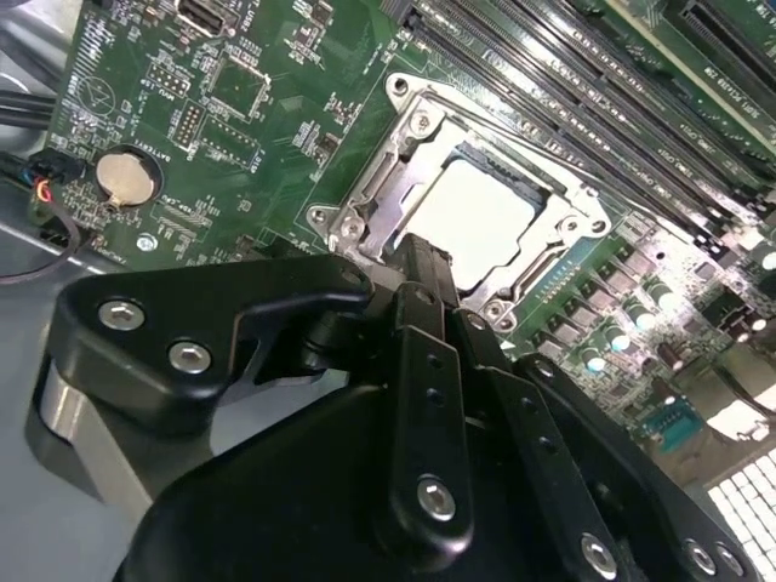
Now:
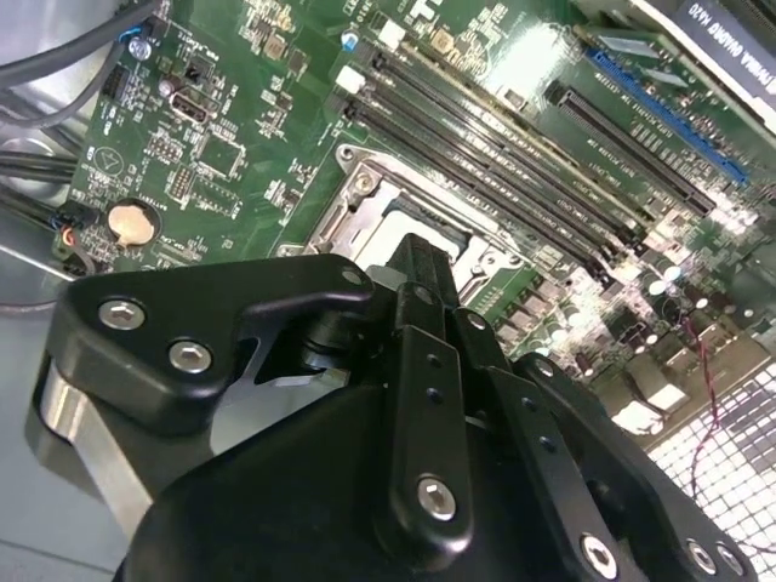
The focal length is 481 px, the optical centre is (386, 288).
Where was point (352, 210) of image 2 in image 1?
[403, 160]
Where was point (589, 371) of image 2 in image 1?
[679, 364]
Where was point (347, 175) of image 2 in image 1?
[399, 114]
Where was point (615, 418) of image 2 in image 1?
[707, 421]
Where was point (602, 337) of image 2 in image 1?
[692, 323]
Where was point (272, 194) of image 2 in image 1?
[302, 140]
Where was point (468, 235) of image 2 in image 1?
[546, 194]
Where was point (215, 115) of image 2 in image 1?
[232, 32]
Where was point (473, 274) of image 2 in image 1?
[547, 244]
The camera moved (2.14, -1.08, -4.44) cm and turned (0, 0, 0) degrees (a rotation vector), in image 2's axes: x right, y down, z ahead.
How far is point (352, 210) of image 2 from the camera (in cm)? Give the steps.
Match in image 1: (403, 160)
Lens distortion: small
Corrected for the turn = (403, 160) rotated by (0, 0, 0) degrees = (403, 160)
Disparity in x = 403 - 352 = 51 px
Pixels from centre = 403 - 386 = 17 px
Depth = (focal length * move right - pixels from centre * move ahead) / disparity = (481 * 2.14 - 17 * (-4.44)) / 51 = (1029.34 - (-75.48)) / 51 = 1104.82 / 51 = 21.7 cm
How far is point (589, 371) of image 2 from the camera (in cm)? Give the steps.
Match in image 1: (679, 364)
Lens distortion: small
Corrected for the turn = (679, 364) rotated by (0, 0, 0) degrees = (679, 364)
Disparity in x = 679 - 589 = 90 px
Pixels from centre = 679 - 386 = 293 px
Depth = (focal length * move right - pixels from centre * move ahead) / disparity = (481 * 2.14 - 293 * (-4.44)) / 90 = (1029.34 - (-1300.92)) / 90 = 2330.26 / 90 = 25.9 cm
